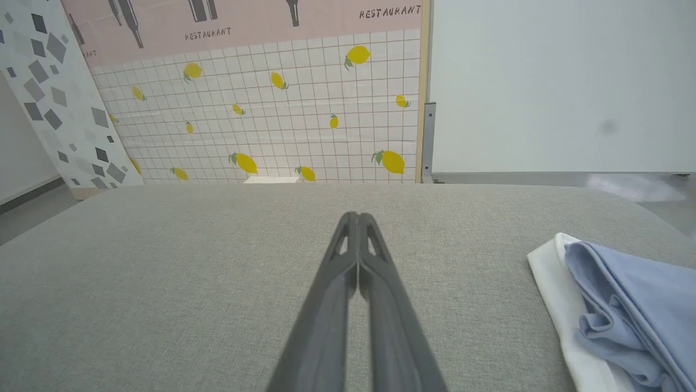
camera range to point 318,62 ... 87.8 centimetres
lens-to-point 460,65 distance ... 95.4 centimetres
point-to-point distance point 601,235–point 432,32 ... 85.6 centimetres
point 601,235 depth (from camera) ... 32.3 centimetres
Euclidean distance point 318,62 to point 460,65 ... 50.8 centimetres
closer to viewer point 66,197 vs point 432,32 ... Point 432,32
distance point 509,234 to point 168,361 ... 38.1 centimetres
distance from camera to point 509,234 ... 33.1 centimetres
